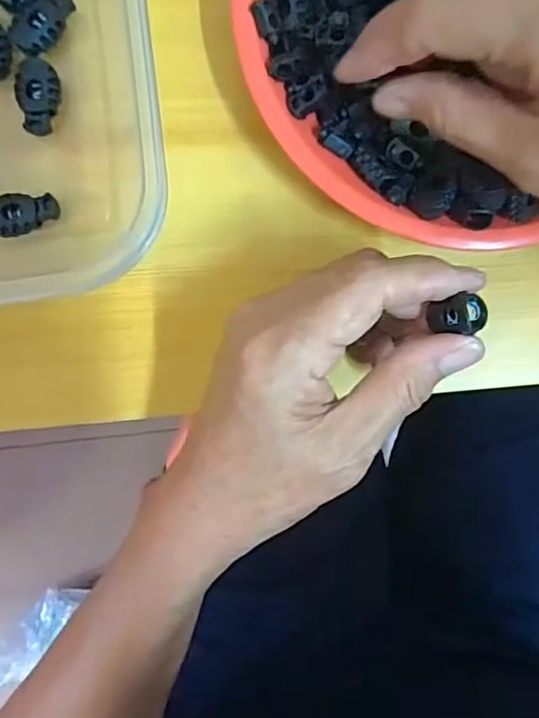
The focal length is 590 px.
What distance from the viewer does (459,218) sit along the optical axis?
235mm

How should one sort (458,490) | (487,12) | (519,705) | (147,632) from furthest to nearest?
1. (458,490)
2. (519,705)
3. (147,632)
4. (487,12)

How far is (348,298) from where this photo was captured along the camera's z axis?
0.189m

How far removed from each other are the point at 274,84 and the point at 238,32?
2.4cm

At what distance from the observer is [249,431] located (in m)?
0.201

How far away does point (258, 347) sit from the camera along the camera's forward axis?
19.0cm

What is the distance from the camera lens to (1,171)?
24.9 cm

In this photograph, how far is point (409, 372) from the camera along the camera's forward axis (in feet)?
0.664

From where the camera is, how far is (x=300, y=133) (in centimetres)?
23.3

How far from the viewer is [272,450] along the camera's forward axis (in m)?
0.202

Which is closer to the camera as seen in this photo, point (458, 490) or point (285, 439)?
point (285, 439)

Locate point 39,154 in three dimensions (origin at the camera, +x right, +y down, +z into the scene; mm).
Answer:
(-95, -86, 251)

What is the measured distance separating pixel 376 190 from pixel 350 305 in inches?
2.85

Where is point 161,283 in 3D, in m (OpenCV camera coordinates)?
(-0.045, -0.033, 0.257)

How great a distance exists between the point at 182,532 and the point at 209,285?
0.102 metres

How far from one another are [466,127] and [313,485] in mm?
130

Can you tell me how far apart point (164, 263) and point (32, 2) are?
0.379 ft

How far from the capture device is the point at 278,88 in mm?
231

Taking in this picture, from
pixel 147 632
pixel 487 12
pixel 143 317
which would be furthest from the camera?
pixel 143 317

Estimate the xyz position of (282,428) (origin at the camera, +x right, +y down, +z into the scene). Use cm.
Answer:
(0.5, 2.2, 19.7)

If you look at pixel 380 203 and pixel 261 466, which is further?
pixel 380 203

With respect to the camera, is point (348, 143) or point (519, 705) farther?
point (519, 705)

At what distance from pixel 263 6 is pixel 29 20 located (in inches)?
3.75
